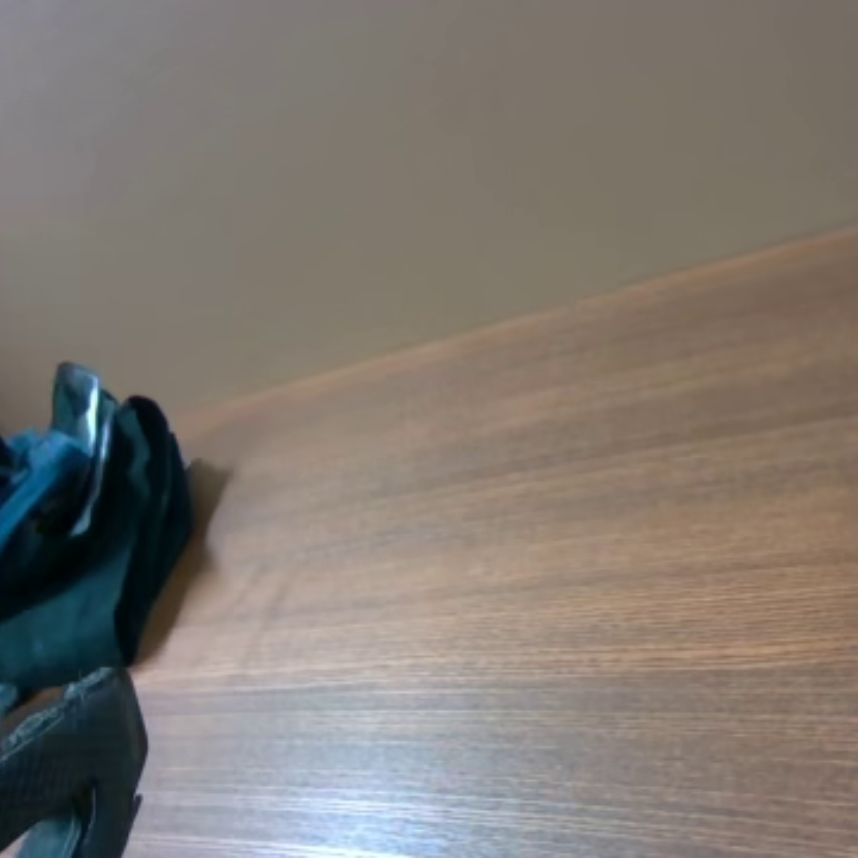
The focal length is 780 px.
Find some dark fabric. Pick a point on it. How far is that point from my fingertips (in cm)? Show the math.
Where the fingertips would meet: at (529, 711), depth ≈ 9.5 cm
Dark fabric: at (65, 599), depth ≈ 49.2 cm
Forward = object depth - fingertip depth = 49.2 - 9.5 = 39.7 cm
Right of the fingertips ≈ -29.9 cm
Down from the fingertips ≈ 7.6 cm
Total distance = √(forward² + right² + down²) = √(39.7² + (-29.9)² + 7.6²) = 50.3 cm
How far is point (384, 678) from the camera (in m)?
0.377
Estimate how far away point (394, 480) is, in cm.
53.3
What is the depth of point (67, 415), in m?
0.635
